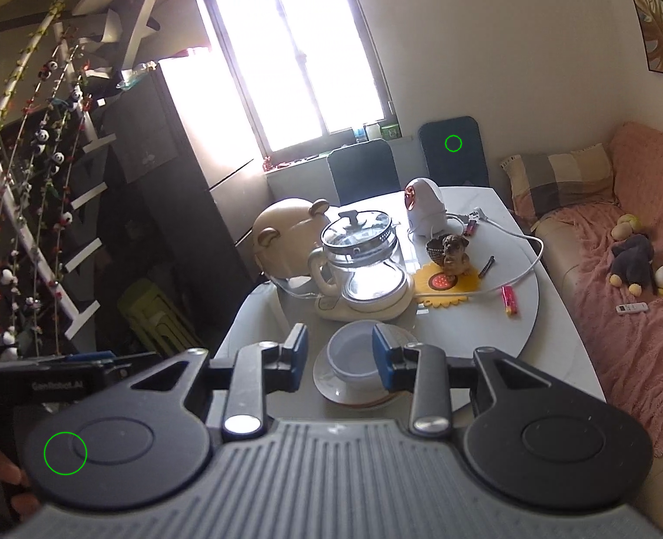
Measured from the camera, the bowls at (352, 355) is fifty-three centimetres away.
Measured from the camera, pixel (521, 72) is one hundred twenty-nine centimetres away.
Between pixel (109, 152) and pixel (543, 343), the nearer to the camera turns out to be pixel (543, 343).
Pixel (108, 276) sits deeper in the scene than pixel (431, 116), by twenty-eight centimetres.
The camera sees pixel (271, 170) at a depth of one hundred ninety-eight centimetres.
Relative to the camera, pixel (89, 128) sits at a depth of one hundred seventeen centimetres.
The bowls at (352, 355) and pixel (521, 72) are one hundred seventy-five centimetres apart.
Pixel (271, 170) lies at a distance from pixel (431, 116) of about one hundred four centimetres.
